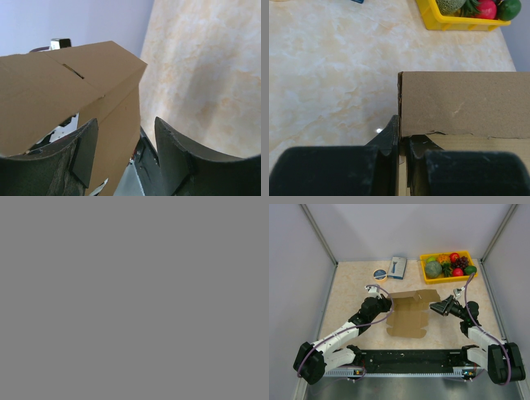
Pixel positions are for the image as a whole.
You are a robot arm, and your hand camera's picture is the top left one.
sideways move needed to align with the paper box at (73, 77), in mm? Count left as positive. 57
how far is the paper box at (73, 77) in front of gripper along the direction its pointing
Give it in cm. 5
